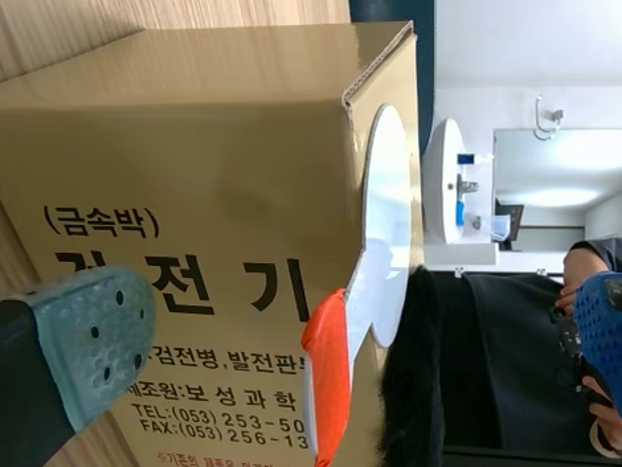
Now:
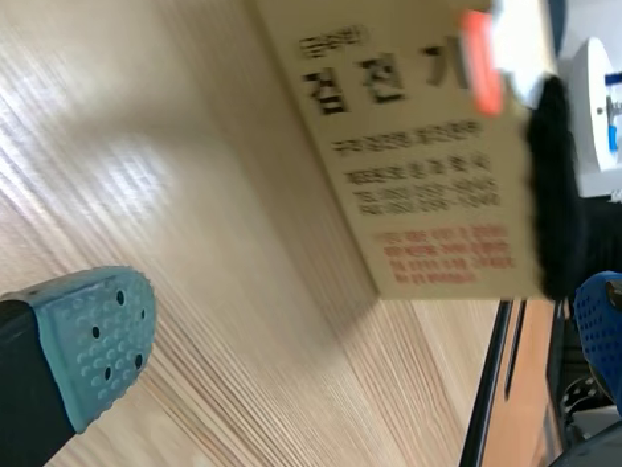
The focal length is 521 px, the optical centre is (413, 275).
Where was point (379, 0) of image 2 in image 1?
[178, 187]
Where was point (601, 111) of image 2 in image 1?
[451, 187]
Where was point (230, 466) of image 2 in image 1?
out of view
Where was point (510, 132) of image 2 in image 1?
[361, 381]
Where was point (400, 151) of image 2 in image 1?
[202, 370]
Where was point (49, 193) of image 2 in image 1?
out of view
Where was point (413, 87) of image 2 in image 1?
[225, 303]
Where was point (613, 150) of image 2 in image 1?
[459, 224]
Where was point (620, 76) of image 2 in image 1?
[470, 157]
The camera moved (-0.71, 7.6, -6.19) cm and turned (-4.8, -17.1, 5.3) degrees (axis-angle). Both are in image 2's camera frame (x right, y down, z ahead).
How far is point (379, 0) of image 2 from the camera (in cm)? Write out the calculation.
In image 1: (178, 187)
Lens distortion: small
Without the rotation = (178, 187) rotated by (4.8, 17.1, -5.3) degrees = (337, 164)
Shift in y = 164 - 0 = 164 px
Pixels from centre = 164 - 275 = -111 px
Depth = (focal length * move down - pixels from centre * move ahead) / shift = (521 * 7.6 - (-111) * (-6.19)) / 164 = (3959.6 - 687.09) / 164 = 3272.51 / 164 = 20.0 cm
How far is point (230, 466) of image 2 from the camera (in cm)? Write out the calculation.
In image 1: out of view, so can't triangulate
Depth: about 19.7 cm
